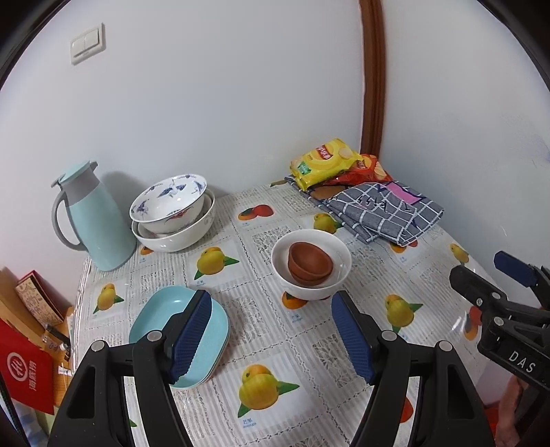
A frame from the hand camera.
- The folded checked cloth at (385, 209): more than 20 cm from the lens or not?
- yes
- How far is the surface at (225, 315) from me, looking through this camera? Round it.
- 26 cm
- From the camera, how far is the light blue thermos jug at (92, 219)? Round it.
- 30 cm
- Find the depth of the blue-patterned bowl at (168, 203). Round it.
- 46 cm
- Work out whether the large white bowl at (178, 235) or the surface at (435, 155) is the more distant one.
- the surface at (435, 155)
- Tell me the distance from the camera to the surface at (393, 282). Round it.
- 32 cm
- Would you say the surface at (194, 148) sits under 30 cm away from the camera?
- no
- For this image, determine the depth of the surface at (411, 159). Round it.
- 54 cm
